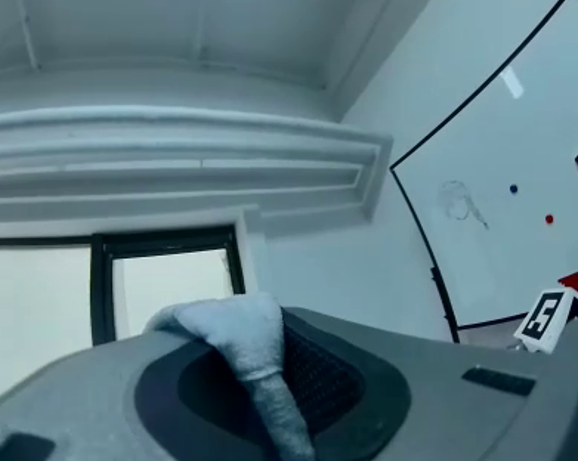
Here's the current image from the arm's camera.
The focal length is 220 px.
In this image, is the surface at [179, 46] over 100 centimetres away from the camera?
Yes.
In this image, is the surface at [300, 262] over 70 centimetres away from the camera?
Yes.
In this image, is the surface at [73, 34] over 34 centimetres away from the camera?
Yes.
In this image, is the surface at [293, 14] over 80 centimetres away from the camera?
Yes.
In this image, is the surface at [271, 129] over 50 centimetres away from the camera?
Yes.
In this image, is the surface at [323, 176] over 100 centimetres away from the camera?
Yes.
Give the depth of the surface at [349, 77] relative to the camera. Give it in cm. No need to be exact. Don't use digits.
One hundred eighty centimetres.
Compute the norm of the vector from the surface at [73, 34] to the surface at [323, 176]. Give it in cm. No need to be exact. Don't use digits.
Two hundred thirty-nine centimetres.
